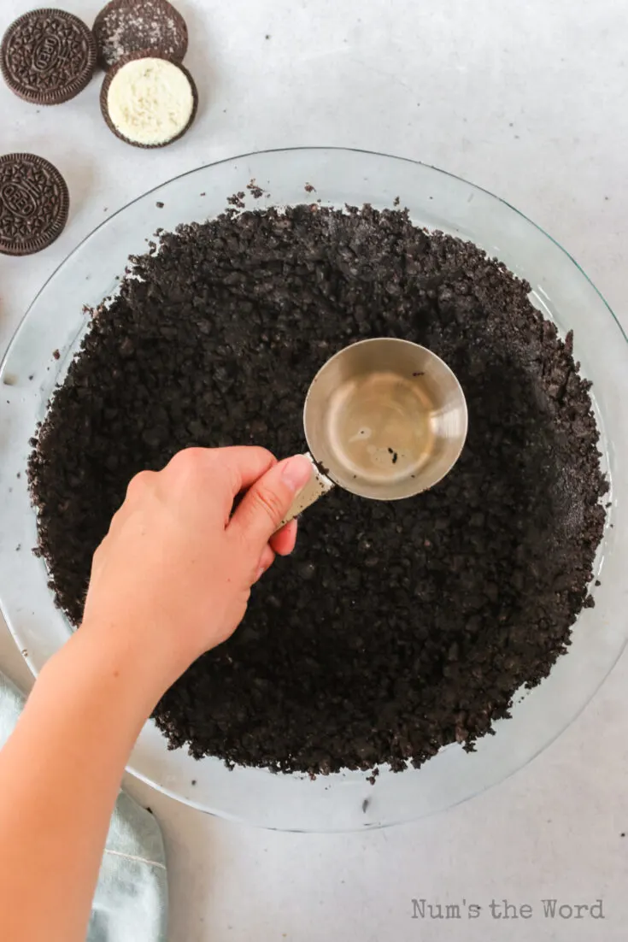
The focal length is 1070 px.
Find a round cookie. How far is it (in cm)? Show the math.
Pixel: (149, 100)
Edges: (104, 79), (192, 120)
Size in pixels = sqrt((192 - 104)^2 + (120 - 79)^2) = 97 px
True size ≈ 4.5 cm
Depth = focal length * true size / size in pixels = 1070 * 4.5 / 97 = 49.6 cm
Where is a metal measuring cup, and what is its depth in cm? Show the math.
Pixel: (382, 422)
Edges: (283, 522), (446, 366)
Size in pixels = sqrt((446 - 283)^2 + (522 - 366)^2) = 226 px
True size ≈ 9.4 cm
Depth = focal length * true size / size in pixels = 1070 * 9.4 / 226 = 44.5 cm
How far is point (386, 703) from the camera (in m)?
0.46
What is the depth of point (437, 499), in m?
0.47
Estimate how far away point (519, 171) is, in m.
0.49
